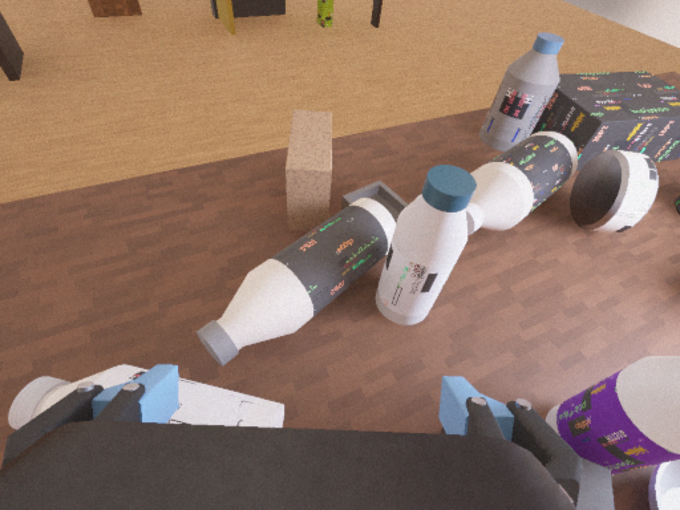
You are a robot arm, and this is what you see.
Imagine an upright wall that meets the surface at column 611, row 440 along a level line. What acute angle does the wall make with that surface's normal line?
approx. 90 deg
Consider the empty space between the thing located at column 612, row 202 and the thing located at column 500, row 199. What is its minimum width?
approx. 0.7 centimetres
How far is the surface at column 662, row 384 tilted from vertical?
approx. 23 deg
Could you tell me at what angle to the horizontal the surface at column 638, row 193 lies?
approx. 52 deg
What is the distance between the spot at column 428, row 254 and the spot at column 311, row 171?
approx. 13.2 centimetres
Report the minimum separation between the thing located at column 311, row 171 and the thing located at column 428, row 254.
approx. 8.1 centimetres
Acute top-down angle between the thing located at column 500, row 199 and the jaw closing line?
approx. 43 deg
